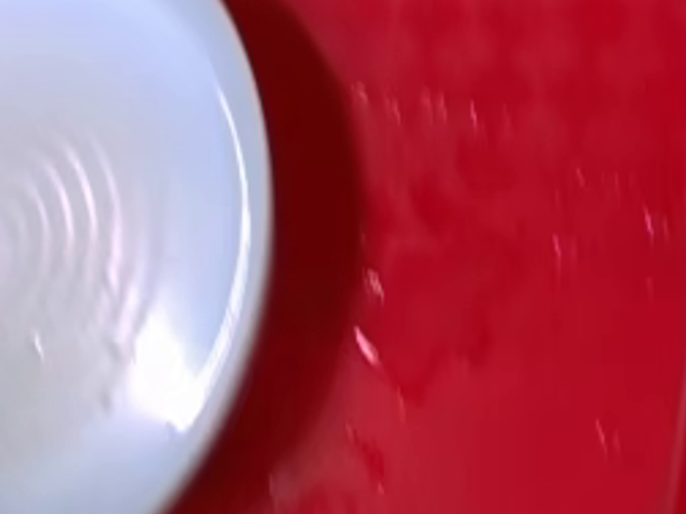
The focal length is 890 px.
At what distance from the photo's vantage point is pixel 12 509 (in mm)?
216

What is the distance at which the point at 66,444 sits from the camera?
21.3 centimetres

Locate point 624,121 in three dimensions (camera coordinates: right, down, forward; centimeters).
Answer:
(5.9, -2.8, 18.5)

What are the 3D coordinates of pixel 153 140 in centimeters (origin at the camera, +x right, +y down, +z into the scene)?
(-4.5, -2.8, 21.6)

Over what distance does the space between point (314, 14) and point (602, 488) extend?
0.127 m

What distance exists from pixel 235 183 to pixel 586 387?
0.087 metres

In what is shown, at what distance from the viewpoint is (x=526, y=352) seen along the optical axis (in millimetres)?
183

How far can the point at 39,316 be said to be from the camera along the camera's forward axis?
0.223m

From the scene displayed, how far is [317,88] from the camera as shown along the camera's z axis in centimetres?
21.1

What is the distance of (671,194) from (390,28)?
0.074m

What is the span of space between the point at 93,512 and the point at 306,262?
77mm

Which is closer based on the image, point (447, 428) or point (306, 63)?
point (447, 428)

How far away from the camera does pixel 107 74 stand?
0.224 meters

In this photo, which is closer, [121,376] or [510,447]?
[510,447]

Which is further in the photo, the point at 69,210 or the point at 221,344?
the point at 69,210

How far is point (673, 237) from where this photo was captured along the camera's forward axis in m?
0.177

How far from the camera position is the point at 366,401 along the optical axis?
0.633ft

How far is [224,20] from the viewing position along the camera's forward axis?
0.655ft

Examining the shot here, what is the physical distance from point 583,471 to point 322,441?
57mm

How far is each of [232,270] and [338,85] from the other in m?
0.050

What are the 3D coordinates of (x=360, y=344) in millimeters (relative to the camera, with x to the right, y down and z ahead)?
(4, 19, 196)
